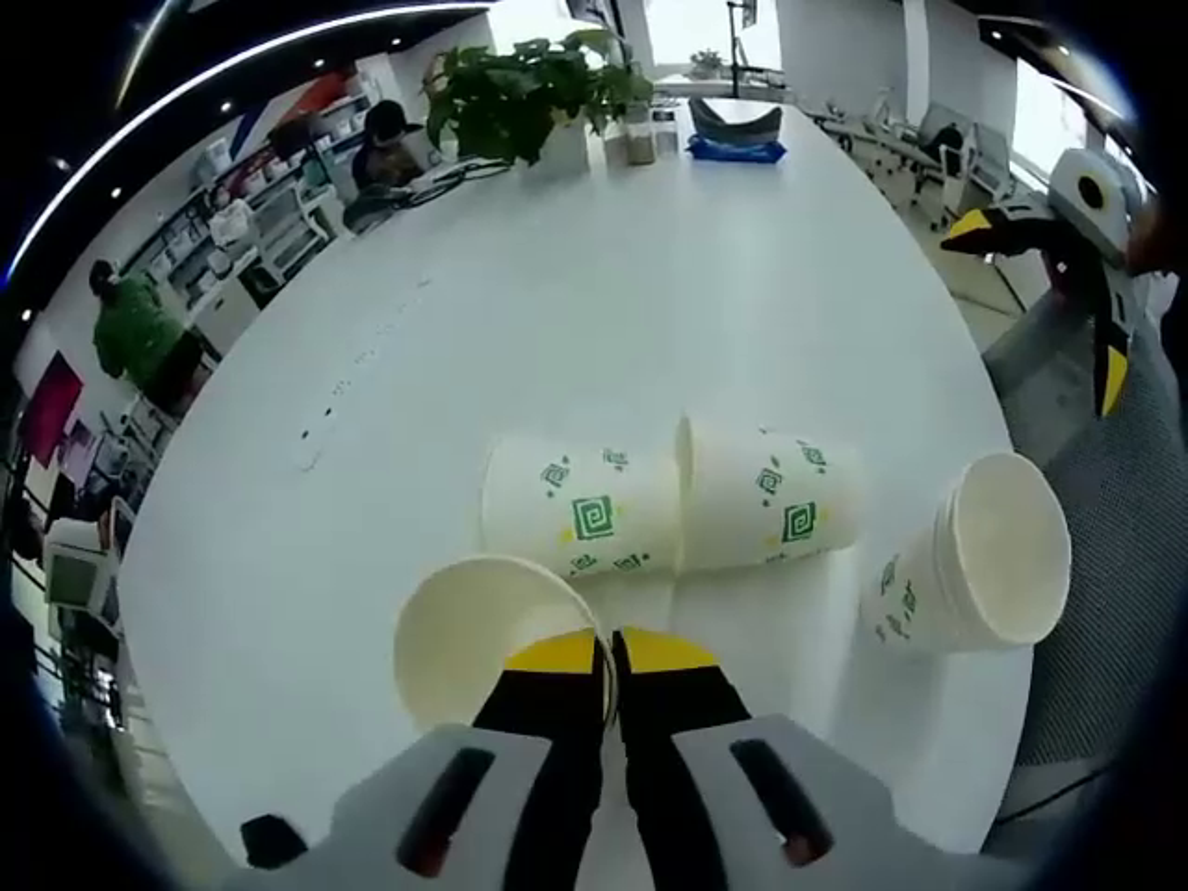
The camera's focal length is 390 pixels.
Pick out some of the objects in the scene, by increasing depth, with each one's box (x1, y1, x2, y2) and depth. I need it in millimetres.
- blue plastic package: [687, 136, 787, 163]; 531 mm
- small glass jar: [626, 104, 655, 165]; 542 mm
- small glass jar: [603, 119, 629, 167]; 542 mm
- small glass jar: [653, 110, 679, 156]; 555 mm

